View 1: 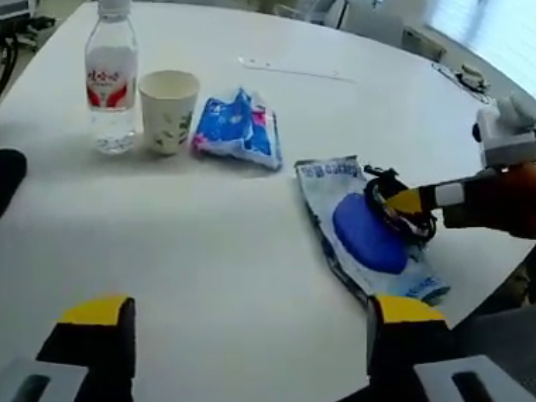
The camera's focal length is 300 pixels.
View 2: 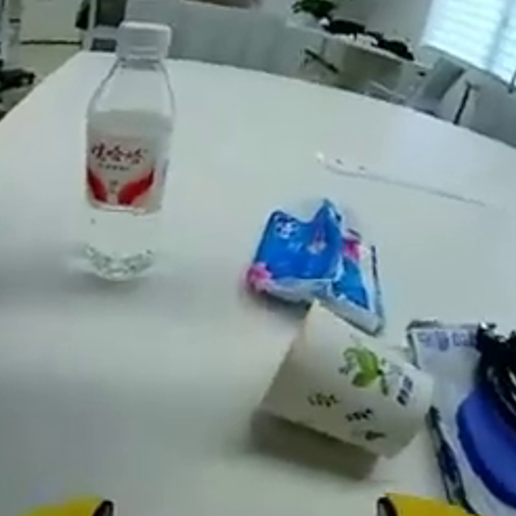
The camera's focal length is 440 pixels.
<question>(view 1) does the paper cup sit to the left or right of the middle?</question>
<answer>left</answer>
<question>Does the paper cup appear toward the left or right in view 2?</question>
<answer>right</answer>
